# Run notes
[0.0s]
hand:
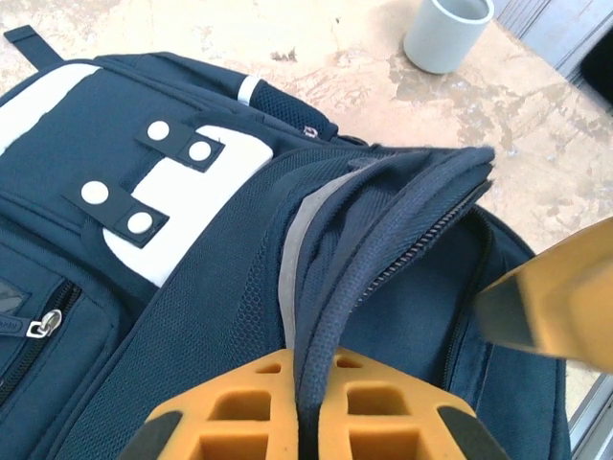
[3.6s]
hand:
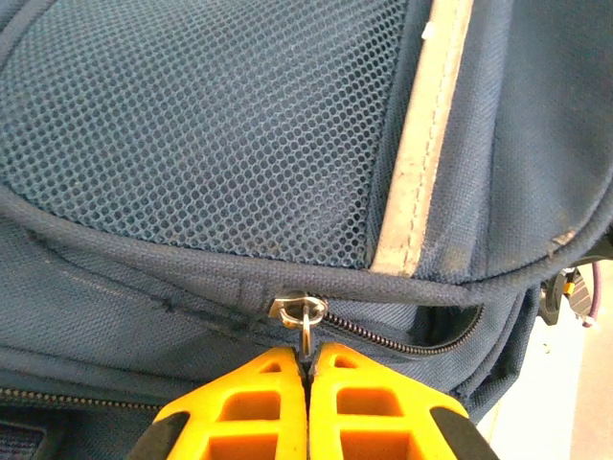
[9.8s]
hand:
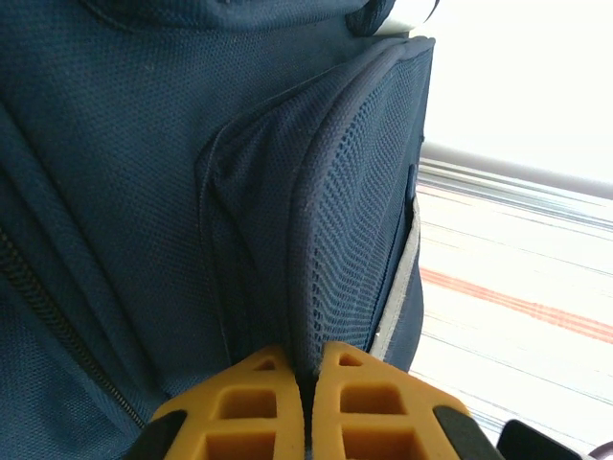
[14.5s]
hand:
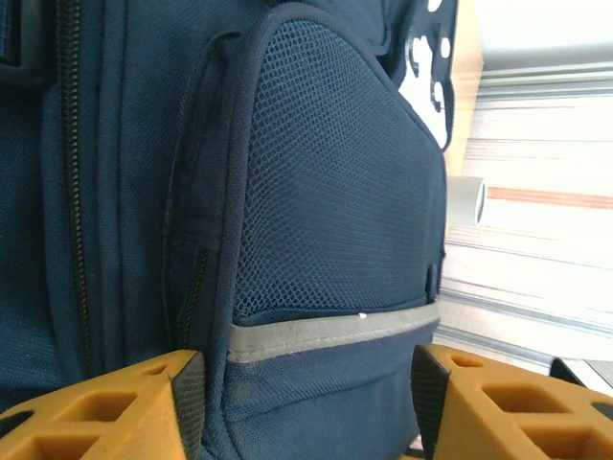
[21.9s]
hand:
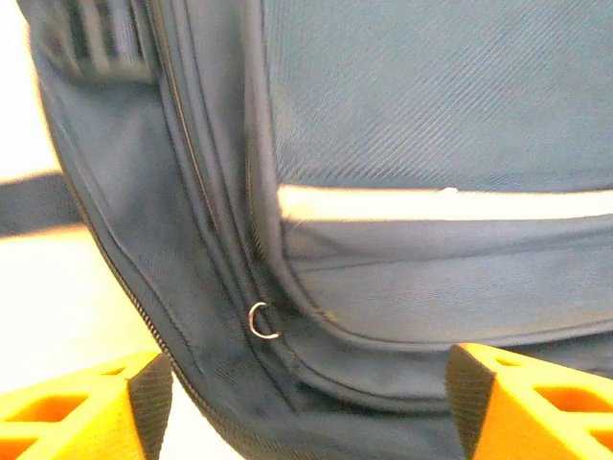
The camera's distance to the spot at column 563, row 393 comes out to 71 millimeters.
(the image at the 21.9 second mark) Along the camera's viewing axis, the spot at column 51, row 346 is 141 millimeters out.
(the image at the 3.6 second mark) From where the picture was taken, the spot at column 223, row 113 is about 83 millimeters away.
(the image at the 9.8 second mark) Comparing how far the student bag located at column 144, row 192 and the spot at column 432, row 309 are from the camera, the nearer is the student bag located at column 144, row 192.
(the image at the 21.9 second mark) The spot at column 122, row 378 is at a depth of 75 millimeters.
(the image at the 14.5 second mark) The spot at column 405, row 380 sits 179 millimeters from the camera.
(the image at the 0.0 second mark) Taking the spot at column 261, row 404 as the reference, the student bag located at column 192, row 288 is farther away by 108 millimeters.
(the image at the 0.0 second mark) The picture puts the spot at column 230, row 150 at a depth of 244 millimeters.
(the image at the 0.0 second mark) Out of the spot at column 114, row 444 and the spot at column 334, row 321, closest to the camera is the spot at column 334, row 321.
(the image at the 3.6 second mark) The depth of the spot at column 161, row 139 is 80 millimeters.
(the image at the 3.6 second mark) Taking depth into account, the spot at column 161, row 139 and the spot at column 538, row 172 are 83 millimeters apart.
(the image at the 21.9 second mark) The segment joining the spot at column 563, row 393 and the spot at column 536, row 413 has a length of 16 millimeters.
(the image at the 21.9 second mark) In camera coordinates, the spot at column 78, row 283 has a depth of 148 millimeters.
